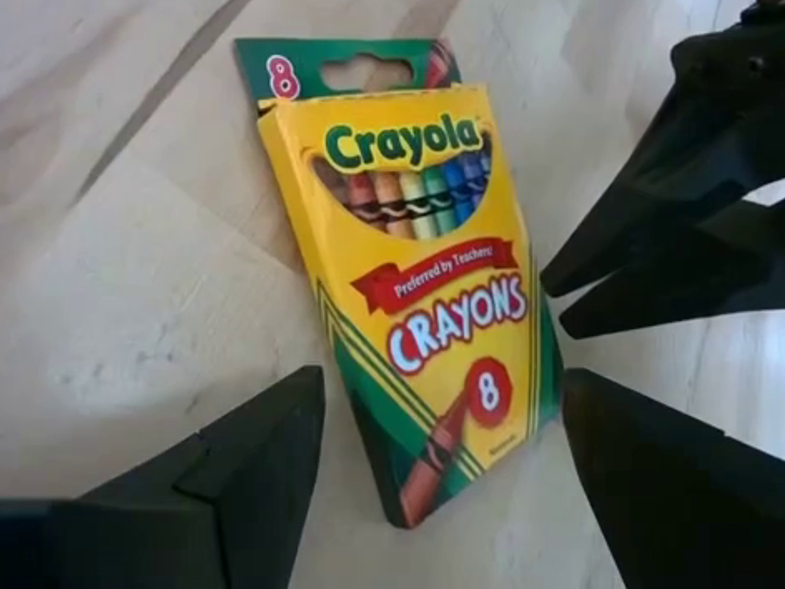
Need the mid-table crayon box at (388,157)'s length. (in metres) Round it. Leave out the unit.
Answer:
0.11
